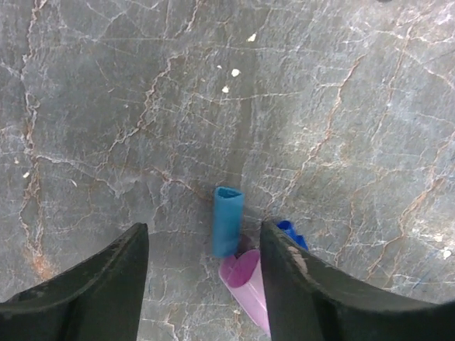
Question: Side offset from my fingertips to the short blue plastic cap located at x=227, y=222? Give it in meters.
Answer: The lateral move that lines the hand up with the short blue plastic cap located at x=227, y=222 is 0.011 metres right.

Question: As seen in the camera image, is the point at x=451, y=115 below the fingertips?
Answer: No.

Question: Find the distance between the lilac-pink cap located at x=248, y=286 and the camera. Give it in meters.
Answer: Looking through the camera, the lilac-pink cap located at x=248, y=286 is about 0.145 metres away.

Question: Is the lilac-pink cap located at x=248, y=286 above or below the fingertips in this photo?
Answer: In the photo, the lilac-pink cap located at x=248, y=286 is below the fingertips.

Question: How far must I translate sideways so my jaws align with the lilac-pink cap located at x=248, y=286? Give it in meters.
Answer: Measured left/right from the fingertips, the lilac-pink cap located at x=248, y=286 sits 0.019 metres right.

